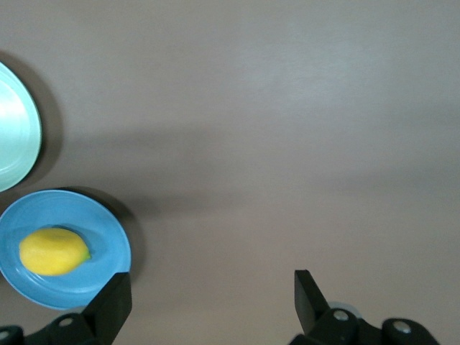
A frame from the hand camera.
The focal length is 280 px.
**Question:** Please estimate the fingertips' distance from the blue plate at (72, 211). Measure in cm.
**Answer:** 33.8 cm.

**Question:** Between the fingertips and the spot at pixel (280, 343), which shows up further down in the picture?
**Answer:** The spot at pixel (280, 343).

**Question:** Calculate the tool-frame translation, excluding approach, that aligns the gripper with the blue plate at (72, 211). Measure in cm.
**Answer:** 22.5 cm to the left, then 2.6 cm down.

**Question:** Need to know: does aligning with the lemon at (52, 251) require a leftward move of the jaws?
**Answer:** Yes.

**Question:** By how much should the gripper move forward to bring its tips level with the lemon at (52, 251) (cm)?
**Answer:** 21.1 cm.

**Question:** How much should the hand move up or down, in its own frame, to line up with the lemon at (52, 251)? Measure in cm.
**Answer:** 7.2 cm down.

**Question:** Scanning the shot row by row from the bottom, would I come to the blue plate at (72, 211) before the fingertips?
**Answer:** No.

